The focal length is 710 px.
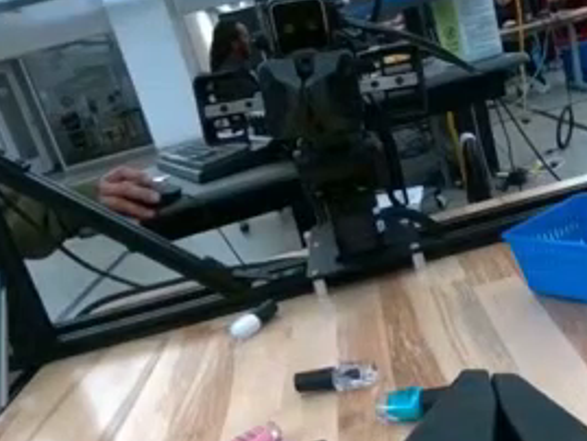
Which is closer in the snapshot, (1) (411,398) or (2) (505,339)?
(1) (411,398)

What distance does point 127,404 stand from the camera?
619mm

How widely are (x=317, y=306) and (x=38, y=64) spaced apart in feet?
15.143

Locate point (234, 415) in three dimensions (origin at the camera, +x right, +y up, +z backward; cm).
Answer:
(-4.3, -14.8, -54.0)

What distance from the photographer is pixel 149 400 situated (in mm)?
615

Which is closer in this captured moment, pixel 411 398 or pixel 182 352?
pixel 411 398

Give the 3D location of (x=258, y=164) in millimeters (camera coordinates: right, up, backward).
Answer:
(-53, 93, -1248)

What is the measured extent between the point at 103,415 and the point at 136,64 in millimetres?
4521

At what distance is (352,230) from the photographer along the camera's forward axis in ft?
2.469

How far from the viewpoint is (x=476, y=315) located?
22.63 inches

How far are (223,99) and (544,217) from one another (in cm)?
29.0

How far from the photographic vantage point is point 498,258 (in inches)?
27.09

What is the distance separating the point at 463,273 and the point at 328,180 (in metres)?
0.168

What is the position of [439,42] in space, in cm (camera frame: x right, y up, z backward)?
(25.8, 31.0, -123.4)

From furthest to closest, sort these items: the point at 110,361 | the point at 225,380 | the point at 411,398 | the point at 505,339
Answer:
1. the point at 110,361
2. the point at 225,380
3. the point at 505,339
4. the point at 411,398

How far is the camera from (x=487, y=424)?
79 mm

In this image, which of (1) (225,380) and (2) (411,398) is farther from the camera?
(1) (225,380)

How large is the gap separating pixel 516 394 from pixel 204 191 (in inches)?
43.77

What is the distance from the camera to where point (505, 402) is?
0.086 meters

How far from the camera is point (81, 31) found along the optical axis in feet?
16.070

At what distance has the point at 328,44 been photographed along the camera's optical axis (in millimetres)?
594

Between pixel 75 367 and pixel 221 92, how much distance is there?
1.098ft

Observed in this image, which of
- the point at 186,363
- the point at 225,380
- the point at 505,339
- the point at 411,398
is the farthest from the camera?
the point at 186,363
